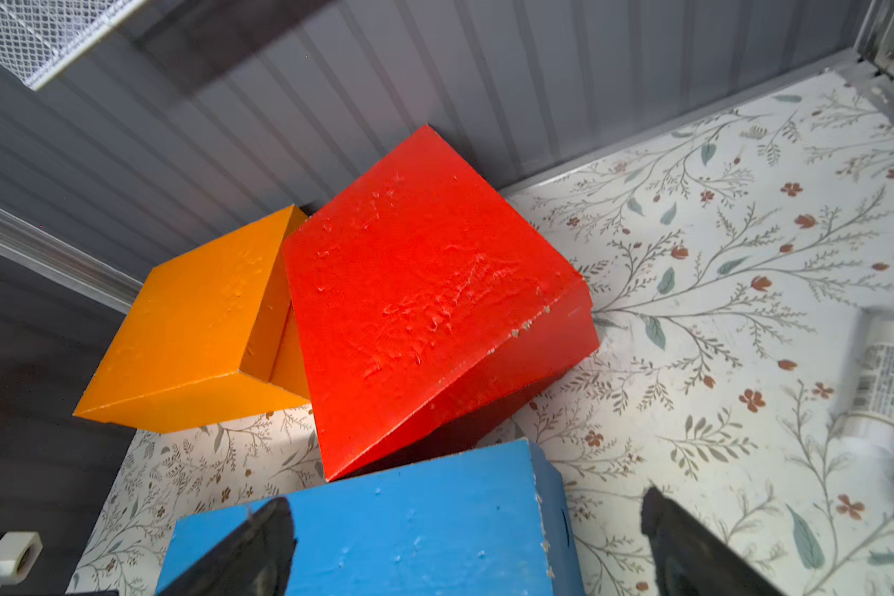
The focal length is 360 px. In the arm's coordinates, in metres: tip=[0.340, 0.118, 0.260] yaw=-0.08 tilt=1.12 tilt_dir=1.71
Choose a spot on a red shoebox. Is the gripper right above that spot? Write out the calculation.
Red shoebox: pixel (444, 308)
Going straight down, the gripper lands at: (606, 563)
Gap right in the picture: about -0.088 m
Gap up in the picture: about 0.172 m
Picture right, in the arm's axes = (cos(yaw), sin(yaw)) = (cos(-0.08), sin(-0.08)) = (0.997, -0.080)
Picture up, in the arm's axes = (-sin(yaw), cos(yaw)) = (0.080, 0.997)
Move = gap right * picture right + gap up * picture up = -0.088 * (0.997, -0.080) + 0.172 * (0.080, 0.997) = (-0.074, 0.179) m
Target = tip + move = (0.340, 0.118) + (-0.074, 0.179) = (0.266, 0.297) m
Length of the move = sqrt((-0.074)^2 + 0.179^2) = 0.194 m
Lined up (within 0.02 m)? 0.194 >= 0.02, so no
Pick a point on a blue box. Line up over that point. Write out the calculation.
Blue box: pixel (436, 550)
Going straight down, the gripper lands at: (606, 563)
Gap right in the picture: about -0.085 m
Gap up in the picture: about 0.003 m
Picture right, in the arm's axes = (cos(yaw), sin(yaw)) = (cos(-0.08), sin(-0.08)) = (0.997, -0.080)
Picture up, in the arm's axes = (-sin(yaw), cos(yaw)) = (0.080, 0.997)
Move = gap right * picture right + gap up * picture up = -0.085 * (0.997, -0.080) + 0.003 * (0.080, 0.997) = (-0.085, 0.010) m
Target = tip + move = (0.340, 0.118) + (-0.085, 0.010) = (0.255, 0.128) m
Length of the move = sqrt((-0.085)^2 + 0.010^2) = 0.086 m
Lined up already (within 0.02 m)? 0.086 >= 0.02, so no
